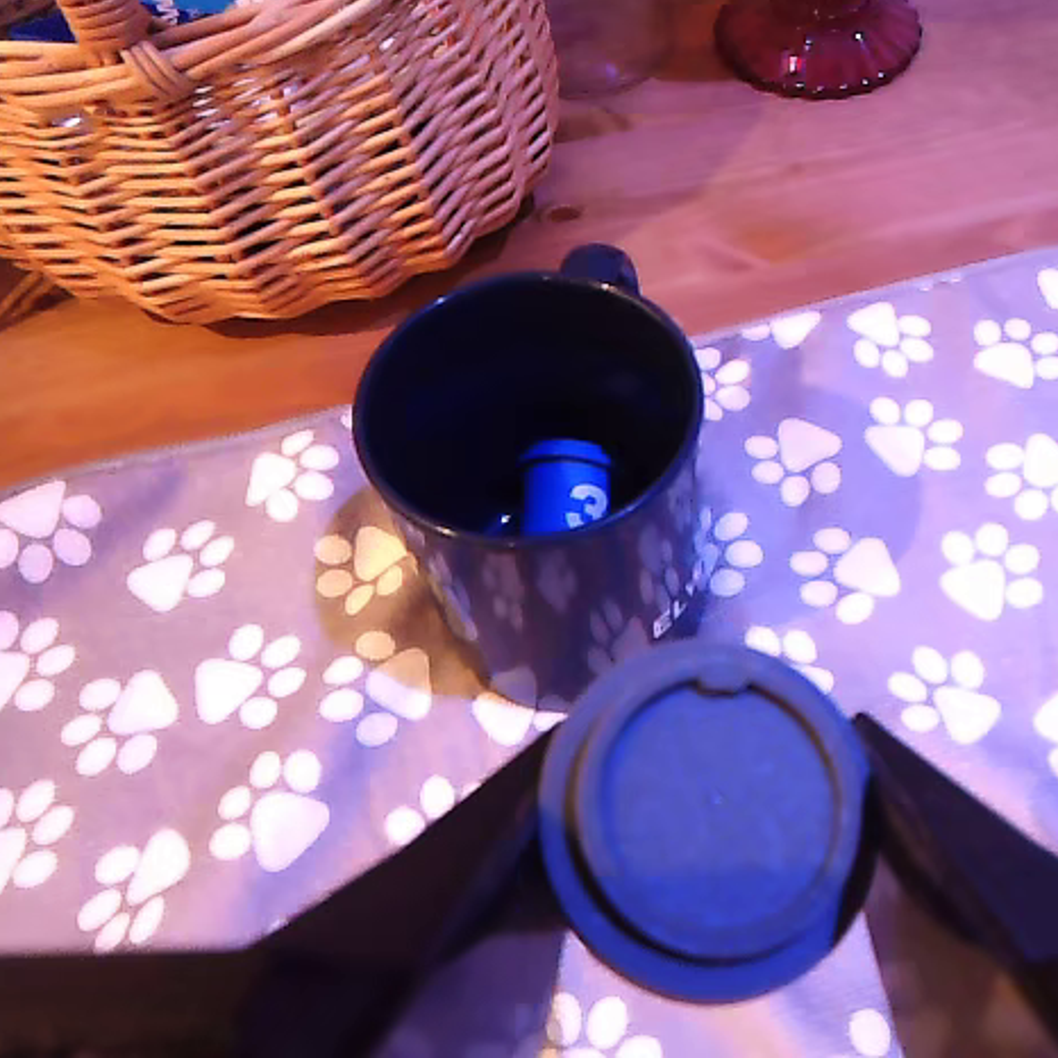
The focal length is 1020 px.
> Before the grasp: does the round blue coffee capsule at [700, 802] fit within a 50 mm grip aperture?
yes
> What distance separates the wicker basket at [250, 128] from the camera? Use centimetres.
Its depth is about 29.7 cm.
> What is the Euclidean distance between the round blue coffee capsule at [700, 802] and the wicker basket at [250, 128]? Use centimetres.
27.1 cm
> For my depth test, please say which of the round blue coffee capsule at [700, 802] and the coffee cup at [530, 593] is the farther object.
The coffee cup is the farther one.
